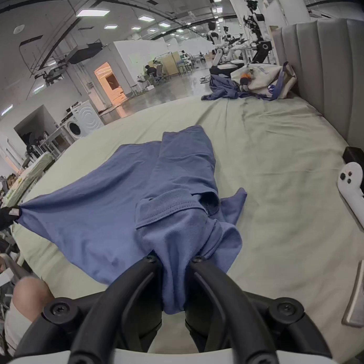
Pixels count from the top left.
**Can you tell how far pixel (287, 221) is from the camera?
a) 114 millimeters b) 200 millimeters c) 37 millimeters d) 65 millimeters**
b

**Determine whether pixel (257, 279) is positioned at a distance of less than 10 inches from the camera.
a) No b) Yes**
b

